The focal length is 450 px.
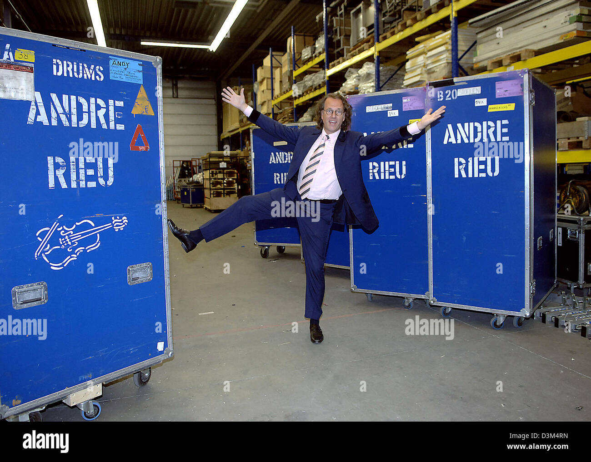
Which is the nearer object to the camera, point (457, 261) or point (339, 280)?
point (457, 261)

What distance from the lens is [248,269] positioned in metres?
6.87

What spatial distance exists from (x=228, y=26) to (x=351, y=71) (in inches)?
198

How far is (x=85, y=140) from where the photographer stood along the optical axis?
8.21ft

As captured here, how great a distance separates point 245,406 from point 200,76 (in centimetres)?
2325

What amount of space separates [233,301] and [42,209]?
10.1 ft

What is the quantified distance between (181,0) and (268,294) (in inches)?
448

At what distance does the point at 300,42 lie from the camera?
38.0 ft

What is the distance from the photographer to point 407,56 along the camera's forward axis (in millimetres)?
7039

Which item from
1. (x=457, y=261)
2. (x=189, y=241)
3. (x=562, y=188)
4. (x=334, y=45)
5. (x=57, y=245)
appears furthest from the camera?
(x=334, y=45)

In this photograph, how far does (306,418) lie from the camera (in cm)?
262

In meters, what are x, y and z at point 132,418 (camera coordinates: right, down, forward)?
(-0.97, 1.12, 2.69)

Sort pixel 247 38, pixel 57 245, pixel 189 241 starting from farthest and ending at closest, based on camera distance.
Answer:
pixel 247 38, pixel 189 241, pixel 57 245

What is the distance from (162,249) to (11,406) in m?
1.18

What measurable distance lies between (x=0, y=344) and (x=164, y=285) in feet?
3.24

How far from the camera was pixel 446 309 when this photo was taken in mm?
4480

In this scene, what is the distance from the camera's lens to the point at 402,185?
4.64 m

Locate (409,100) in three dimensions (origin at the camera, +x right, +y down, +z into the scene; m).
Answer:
(1.13, -1.29, 4.45)

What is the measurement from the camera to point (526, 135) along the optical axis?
3.85 meters

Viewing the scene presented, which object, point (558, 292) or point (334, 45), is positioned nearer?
point (558, 292)

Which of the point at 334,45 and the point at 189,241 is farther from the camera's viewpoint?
the point at 334,45

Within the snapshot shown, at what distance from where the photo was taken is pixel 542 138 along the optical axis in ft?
13.9

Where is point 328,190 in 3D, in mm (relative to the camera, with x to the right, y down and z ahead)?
(279, -340, 3754)
